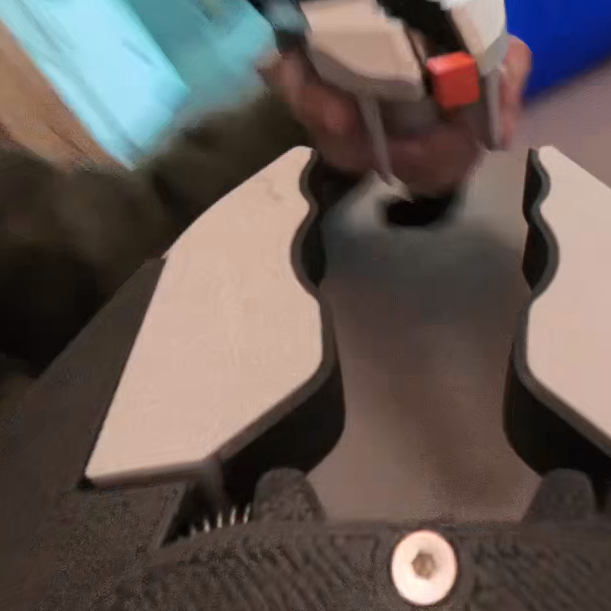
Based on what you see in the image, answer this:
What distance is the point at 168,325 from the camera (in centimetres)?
8.8

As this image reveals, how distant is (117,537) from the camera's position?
6.7 centimetres

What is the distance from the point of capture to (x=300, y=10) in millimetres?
198

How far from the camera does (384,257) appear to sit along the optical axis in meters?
0.327

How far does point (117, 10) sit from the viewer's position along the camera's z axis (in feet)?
16.107

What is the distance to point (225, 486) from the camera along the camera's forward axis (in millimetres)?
73

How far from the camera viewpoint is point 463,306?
0.857 ft

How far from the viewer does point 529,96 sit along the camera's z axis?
37.3 centimetres

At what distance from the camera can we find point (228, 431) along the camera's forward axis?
0.074 metres
